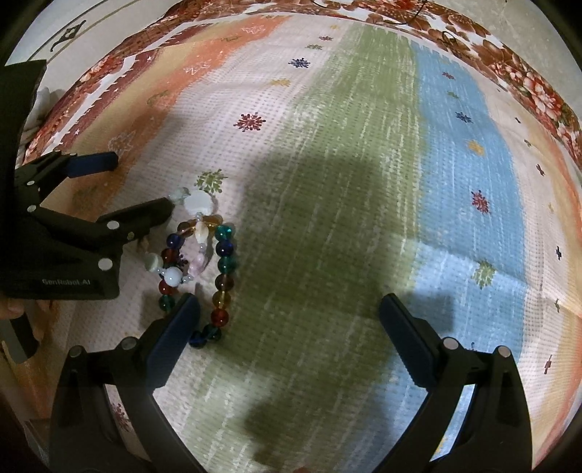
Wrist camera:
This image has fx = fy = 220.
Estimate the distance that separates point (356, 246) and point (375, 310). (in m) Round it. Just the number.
0.04

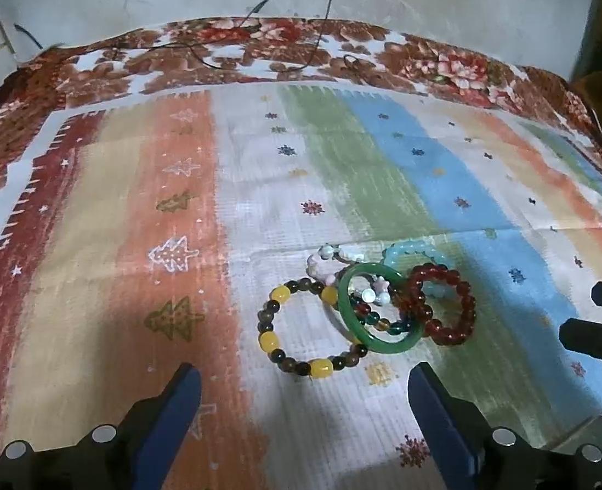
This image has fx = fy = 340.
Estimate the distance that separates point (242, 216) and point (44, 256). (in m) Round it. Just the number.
0.20

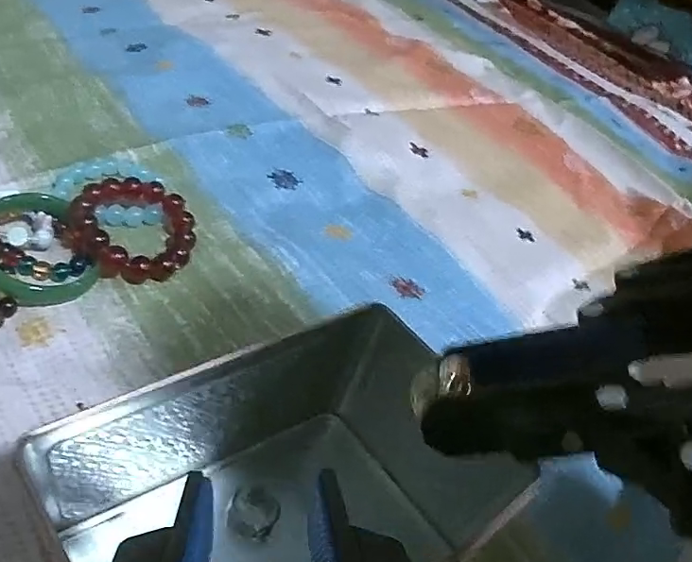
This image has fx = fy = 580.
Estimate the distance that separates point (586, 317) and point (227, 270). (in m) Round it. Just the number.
0.21

